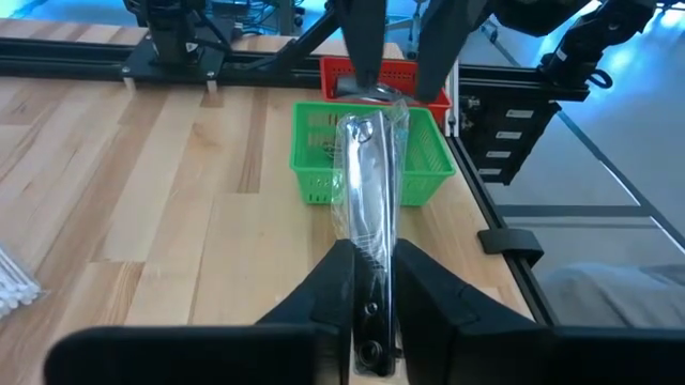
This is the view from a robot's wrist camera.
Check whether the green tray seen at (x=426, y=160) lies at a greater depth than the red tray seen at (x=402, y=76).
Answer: no
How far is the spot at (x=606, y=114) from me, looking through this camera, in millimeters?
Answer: The camera is 2357 mm from the spot at (x=606, y=114).
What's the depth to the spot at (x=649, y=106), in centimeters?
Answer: Around 251.0 cm.
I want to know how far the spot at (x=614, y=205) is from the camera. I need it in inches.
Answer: Depth: 66.5 in.
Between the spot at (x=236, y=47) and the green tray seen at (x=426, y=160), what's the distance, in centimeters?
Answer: 39.5 cm or so.
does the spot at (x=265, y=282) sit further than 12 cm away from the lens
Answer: yes
